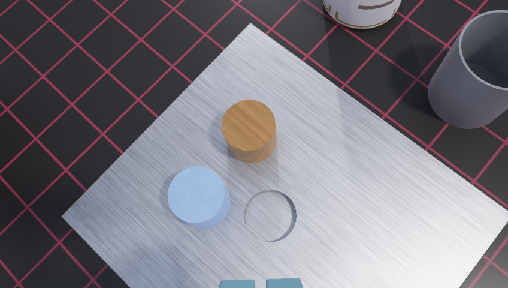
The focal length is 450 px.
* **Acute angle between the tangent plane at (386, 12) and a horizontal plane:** 90°
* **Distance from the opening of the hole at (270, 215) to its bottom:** 0.6 centimeters
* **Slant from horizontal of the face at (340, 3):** 90°
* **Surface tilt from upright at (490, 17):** 0°
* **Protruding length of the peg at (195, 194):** 2.4 centimeters
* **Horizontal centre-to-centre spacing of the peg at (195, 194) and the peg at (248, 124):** 4.8 centimeters
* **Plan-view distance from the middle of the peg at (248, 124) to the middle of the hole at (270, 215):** 4.8 centimeters
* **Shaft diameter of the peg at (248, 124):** 3.0 centimeters
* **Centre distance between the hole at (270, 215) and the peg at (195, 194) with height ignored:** 4.0 centimeters
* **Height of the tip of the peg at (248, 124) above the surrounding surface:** 2.6 centimeters
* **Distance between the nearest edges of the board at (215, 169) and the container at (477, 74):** 2.7 centimeters
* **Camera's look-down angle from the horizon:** 71°
